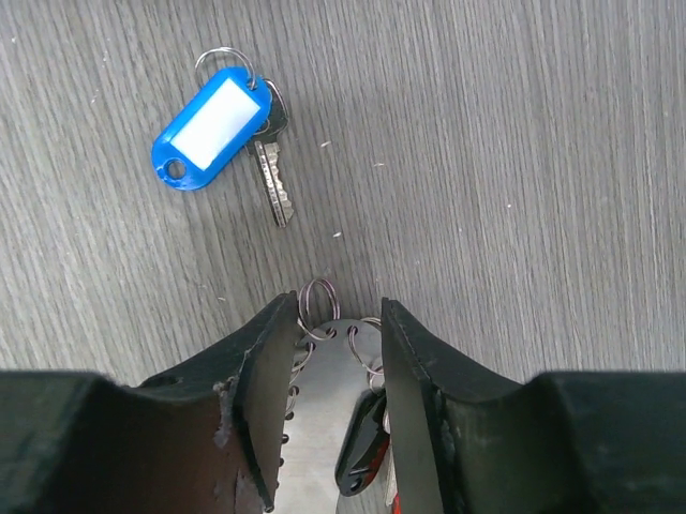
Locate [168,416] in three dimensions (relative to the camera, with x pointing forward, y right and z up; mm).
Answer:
(46, -20, -18)

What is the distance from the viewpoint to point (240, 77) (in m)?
0.142

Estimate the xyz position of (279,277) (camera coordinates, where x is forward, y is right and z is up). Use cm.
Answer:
(15.9, -2.5, -0.8)

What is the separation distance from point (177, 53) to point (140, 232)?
0.062 meters

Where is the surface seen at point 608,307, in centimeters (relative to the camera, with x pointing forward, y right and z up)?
(20.5, 13.0, -2.5)

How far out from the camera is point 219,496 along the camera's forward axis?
6.8cm

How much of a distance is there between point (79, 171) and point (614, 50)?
22.4 centimetres

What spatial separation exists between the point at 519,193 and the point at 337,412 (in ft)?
0.401

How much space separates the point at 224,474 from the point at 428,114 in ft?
0.478

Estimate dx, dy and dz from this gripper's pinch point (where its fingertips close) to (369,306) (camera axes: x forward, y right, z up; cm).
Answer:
(2.2, 1.3, -0.2)

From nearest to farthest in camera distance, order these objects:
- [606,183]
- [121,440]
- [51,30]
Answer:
[121,440] → [51,30] → [606,183]

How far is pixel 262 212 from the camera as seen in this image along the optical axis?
6.09 inches

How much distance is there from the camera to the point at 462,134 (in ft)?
0.565

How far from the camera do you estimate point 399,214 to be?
169 mm

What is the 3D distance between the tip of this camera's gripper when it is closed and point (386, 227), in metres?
0.040

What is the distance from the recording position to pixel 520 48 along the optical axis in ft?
0.571

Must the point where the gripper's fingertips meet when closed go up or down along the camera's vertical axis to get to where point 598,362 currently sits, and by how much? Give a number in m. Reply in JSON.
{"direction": "down", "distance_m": 0.035}

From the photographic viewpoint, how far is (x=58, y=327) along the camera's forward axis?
0.464ft

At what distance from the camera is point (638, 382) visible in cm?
3.4

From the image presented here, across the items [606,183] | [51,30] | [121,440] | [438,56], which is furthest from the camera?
[606,183]

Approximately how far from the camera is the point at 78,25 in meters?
0.132

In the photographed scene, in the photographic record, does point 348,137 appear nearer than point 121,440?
No

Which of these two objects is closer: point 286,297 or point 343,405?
point 286,297

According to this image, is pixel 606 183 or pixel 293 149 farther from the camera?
pixel 606 183

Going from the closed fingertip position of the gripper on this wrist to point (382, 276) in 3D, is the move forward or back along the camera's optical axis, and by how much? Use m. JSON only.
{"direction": "forward", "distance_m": 0.021}

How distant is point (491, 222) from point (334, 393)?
9.8cm

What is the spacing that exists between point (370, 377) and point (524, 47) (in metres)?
0.153
